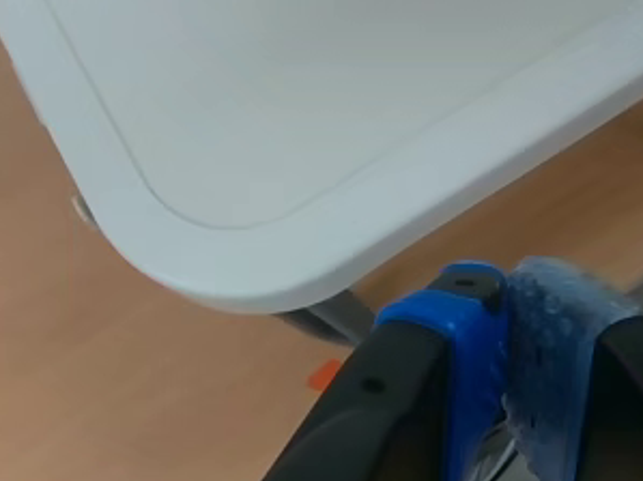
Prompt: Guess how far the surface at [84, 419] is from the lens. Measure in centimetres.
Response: 52.7 cm

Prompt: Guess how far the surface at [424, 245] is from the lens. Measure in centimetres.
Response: 48.9 cm

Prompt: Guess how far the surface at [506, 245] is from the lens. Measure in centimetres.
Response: 47.9 cm

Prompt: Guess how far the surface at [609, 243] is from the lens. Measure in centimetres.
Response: 46.4 cm

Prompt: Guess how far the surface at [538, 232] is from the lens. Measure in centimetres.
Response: 47.6 cm

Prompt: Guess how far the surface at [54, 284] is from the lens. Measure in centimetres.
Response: 55.4 cm

